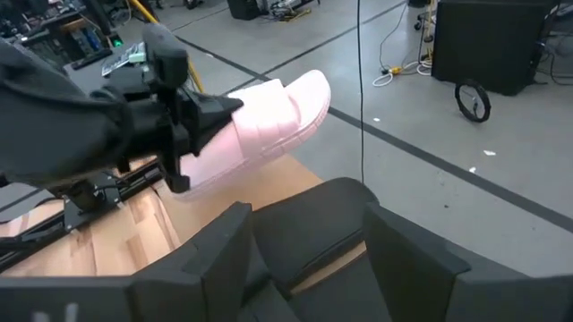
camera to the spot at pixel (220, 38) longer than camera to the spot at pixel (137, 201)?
Yes

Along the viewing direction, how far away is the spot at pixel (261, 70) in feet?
It's roughly 10.2 feet from the lens.

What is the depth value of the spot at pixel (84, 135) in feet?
The camera is 0.7 feet from the spot at pixel (84, 135).

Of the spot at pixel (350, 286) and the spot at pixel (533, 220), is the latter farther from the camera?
Yes

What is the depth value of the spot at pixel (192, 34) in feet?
15.8 feet from the camera.

